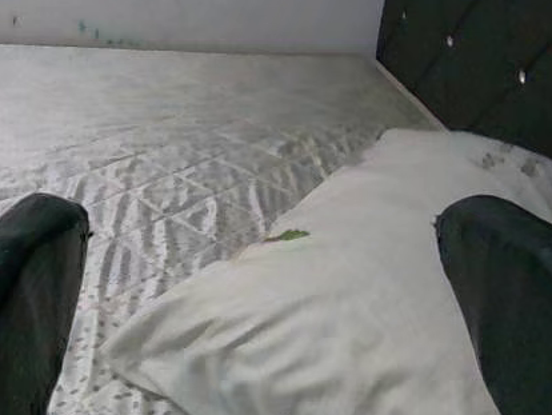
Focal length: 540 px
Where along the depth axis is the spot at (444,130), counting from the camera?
approx. 118 cm
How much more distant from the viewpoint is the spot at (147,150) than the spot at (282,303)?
approx. 51 cm
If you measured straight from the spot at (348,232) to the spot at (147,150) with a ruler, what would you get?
approx. 55 cm
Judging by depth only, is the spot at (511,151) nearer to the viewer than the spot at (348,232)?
no
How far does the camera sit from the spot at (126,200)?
approx. 83 cm
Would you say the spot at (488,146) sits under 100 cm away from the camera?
yes
